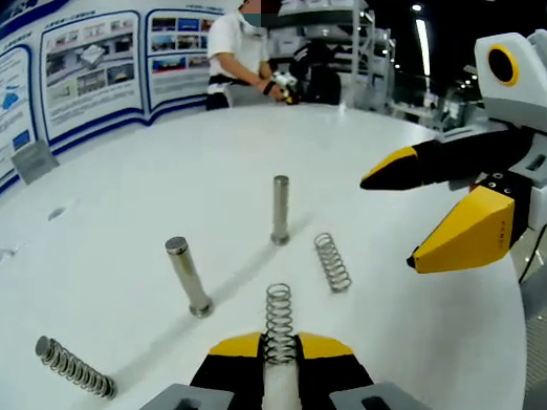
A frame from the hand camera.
Q1. Depth reading at the spring near 279,309? Round it. Don't use digits.
A1. thirteen centimetres

Q2. Report the point-to-point distance between the white worktop near 406,329 and the spot at pixel 170,65. Round it. Don't use digits.
A2. two hundred forty-eight centimetres

Q3. Is the spot at pixel 271,102 nearer the camera than the white worktop near 406,329, or is it the reverse?
A3. the white worktop near 406,329

Q4. Depth estimate for the spot at pixel 346,152, please. Round it. Don't use digits.
A4. forty-three centimetres

Q5. Report the depth value at the spot at pixel 93,315. Round it. Don't use digits.
A5. eleven centimetres

Q6. 6 centimetres — is the spot at pixel 432,351 closer than that to the camera? (yes/no)
A6. no

